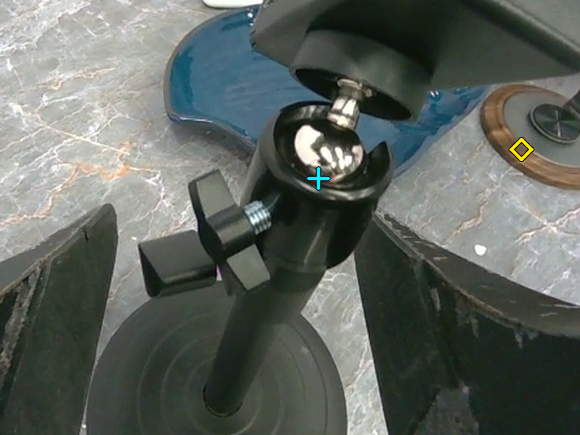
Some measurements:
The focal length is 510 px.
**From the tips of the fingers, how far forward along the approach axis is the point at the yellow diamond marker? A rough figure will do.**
Around 14 cm.

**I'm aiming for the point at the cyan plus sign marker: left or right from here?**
Right.

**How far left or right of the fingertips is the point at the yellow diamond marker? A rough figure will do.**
19 cm to the right.

